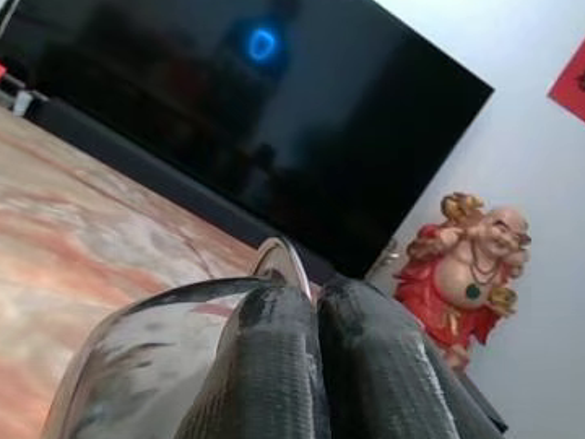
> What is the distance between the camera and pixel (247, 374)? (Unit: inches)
2.5 in.
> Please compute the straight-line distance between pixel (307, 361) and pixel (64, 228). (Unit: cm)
57.9 cm.
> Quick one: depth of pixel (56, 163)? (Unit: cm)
78.2 cm.
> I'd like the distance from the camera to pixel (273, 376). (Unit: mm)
64 mm.
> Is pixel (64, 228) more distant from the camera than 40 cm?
Yes.
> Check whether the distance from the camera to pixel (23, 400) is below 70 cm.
Yes.
